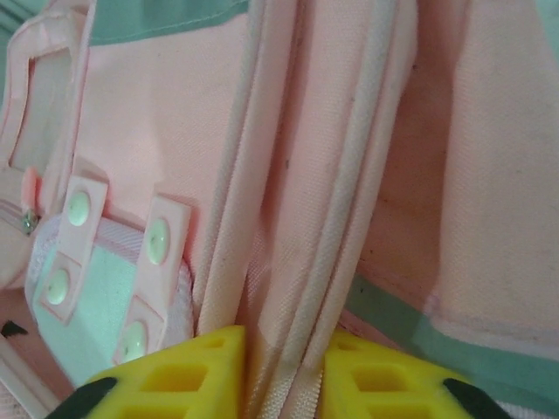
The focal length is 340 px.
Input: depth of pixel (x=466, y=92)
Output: roughly 7.1 cm
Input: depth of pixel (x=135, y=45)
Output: roughly 12.9 cm
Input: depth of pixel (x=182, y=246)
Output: roughly 10.3 cm
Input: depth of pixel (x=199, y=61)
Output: roughly 10.9 cm
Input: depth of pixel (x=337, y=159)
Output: roughly 6.7 cm
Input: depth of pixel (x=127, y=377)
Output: roughly 6.4 cm
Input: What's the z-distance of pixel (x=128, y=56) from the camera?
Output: roughly 13.1 cm
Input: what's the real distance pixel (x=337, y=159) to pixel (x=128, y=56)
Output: roughly 10.7 cm
